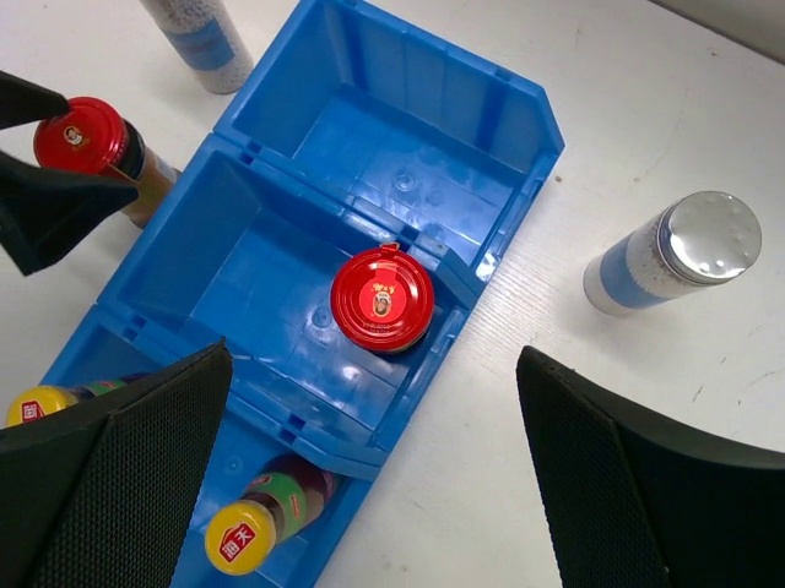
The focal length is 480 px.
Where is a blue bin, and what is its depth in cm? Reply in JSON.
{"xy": [369, 134], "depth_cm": 47.2}
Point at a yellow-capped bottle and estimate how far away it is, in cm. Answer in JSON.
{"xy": [290, 495], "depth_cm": 28.0}
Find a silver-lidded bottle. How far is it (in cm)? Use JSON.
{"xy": [704, 239], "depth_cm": 29.2}
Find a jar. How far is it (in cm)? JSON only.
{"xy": [91, 141], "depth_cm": 33.8}
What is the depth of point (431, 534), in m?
0.408
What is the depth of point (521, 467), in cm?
41.4
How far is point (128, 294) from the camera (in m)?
0.355
